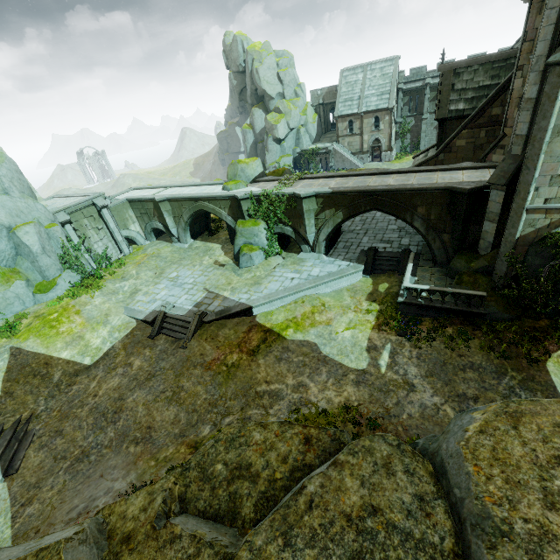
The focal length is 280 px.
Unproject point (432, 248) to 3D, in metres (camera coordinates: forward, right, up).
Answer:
(17.08, 9.31, 1.95)

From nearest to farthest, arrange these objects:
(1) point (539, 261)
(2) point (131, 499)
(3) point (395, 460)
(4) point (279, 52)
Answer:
(3) point (395, 460), (2) point (131, 499), (1) point (539, 261), (4) point (279, 52)

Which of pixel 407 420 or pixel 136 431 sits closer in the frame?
pixel 407 420

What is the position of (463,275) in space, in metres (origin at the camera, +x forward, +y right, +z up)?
(15.09, 9.88, 0.26)

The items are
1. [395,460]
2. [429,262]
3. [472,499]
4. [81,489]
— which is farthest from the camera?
[429,262]

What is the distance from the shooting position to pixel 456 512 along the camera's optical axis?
3061 millimetres

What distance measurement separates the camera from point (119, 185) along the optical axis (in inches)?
3024

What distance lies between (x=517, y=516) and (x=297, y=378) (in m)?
12.0

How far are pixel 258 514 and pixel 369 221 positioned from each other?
78.4ft

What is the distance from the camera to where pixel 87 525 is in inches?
163

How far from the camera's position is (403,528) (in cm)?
304

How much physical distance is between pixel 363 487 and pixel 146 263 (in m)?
25.9

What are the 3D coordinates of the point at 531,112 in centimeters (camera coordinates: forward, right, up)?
(1187, 1066, 710)

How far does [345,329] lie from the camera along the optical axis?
16109 mm

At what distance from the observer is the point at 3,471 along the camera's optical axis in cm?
1220

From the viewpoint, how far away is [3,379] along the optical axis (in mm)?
15523

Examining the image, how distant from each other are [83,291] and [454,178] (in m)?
25.9

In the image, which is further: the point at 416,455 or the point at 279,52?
the point at 279,52

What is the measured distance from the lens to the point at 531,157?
36.2 feet

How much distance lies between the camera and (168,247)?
92.7 ft

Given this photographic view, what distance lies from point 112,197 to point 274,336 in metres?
25.7

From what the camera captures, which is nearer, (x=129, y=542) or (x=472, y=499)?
(x=472, y=499)

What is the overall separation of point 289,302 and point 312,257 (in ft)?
15.1
